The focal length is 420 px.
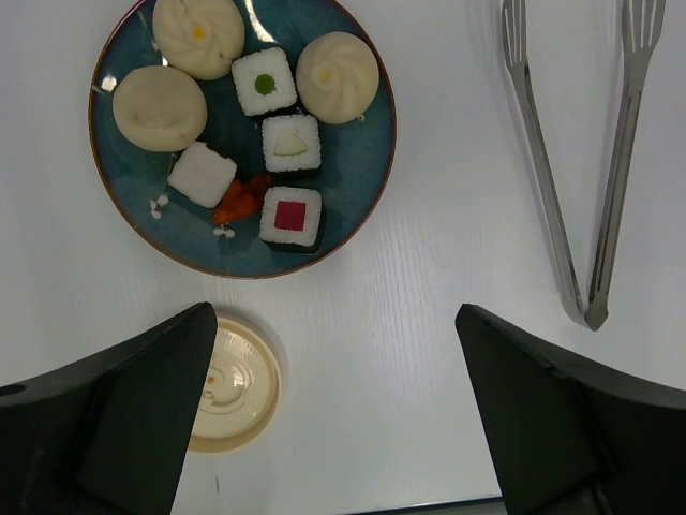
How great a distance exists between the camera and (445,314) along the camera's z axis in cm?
35.1

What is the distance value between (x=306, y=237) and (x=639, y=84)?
28.1 centimetres

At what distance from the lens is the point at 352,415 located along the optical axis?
0.359m

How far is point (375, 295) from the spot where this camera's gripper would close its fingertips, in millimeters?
199

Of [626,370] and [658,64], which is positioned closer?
[658,64]

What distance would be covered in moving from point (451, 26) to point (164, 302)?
0.314 metres

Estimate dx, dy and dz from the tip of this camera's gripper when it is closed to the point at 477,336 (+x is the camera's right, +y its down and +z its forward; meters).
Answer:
(0.044, 0.005, -0.016)

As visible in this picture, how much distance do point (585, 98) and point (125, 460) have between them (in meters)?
0.386

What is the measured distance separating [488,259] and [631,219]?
12.8 cm

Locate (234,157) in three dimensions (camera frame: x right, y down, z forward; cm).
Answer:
(-8.3, -7.9, 31.5)

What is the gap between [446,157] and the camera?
334 millimetres

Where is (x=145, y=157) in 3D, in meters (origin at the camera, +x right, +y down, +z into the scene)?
(-0.145, -0.076, 0.301)

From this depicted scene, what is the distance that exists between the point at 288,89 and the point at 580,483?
279 mm

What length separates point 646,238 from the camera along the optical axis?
35.3cm

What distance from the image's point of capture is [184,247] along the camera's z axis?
0.305 metres

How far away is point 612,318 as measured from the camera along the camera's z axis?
1.184ft

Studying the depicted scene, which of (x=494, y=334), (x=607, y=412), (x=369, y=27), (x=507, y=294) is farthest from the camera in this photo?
(x=507, y=294)

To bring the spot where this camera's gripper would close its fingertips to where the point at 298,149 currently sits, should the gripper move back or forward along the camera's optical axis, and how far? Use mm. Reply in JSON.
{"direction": "forward", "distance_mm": 143}

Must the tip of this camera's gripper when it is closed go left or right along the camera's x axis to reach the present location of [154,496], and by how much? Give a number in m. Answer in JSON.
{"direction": "left", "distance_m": 0.045}

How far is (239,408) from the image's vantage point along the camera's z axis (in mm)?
344

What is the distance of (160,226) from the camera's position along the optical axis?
0.303 m

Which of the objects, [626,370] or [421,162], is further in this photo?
[626,370]

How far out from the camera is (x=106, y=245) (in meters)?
0.327

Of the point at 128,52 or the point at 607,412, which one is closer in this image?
the point at 607,412

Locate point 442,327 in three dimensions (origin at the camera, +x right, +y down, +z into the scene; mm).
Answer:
(82, 56, 353)

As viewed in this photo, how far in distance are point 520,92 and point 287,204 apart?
0.203 m

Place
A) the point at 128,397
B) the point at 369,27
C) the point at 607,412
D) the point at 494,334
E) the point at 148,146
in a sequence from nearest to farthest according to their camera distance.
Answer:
the point at 607,412
the point at 128,397
the point at 494,334
the point at 148,146
the point at 369,27
